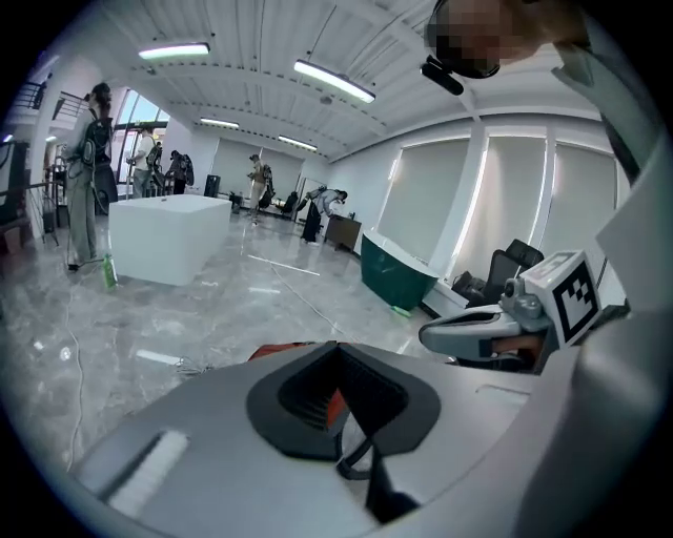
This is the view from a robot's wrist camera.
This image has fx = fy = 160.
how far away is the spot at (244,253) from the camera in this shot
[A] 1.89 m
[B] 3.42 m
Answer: [A] 1.89 m
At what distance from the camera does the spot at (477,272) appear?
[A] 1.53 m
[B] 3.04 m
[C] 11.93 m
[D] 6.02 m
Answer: [A] 1.53 m
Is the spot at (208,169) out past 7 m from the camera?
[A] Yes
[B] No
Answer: [B] No
